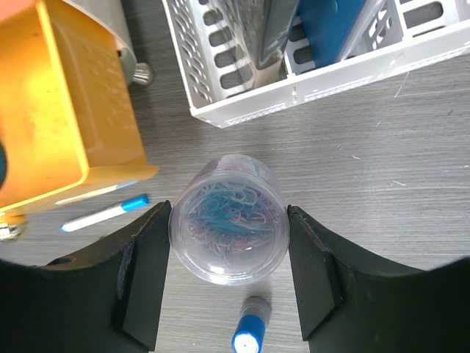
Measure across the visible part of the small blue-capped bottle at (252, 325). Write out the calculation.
True size: about 2.6 cm
Endpoints: (238, 322), (265, 329)
Size in pixels = sqrt((265 - 238)^2 + (329 - 322)^2) = 28 px
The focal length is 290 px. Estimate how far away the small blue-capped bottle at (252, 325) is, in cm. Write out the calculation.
Distance from the camera = focal length * true size / size in pixels = 290 * 2.6 / 28 = 26.9 cm
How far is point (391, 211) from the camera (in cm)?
28.4
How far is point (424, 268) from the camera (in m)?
0.280
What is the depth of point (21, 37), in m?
0.244
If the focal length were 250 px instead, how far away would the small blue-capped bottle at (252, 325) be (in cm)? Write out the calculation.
Distance from the camera = focal length * true size / size in pixels = 250 * 2.6 / 28 = 23.2 cm
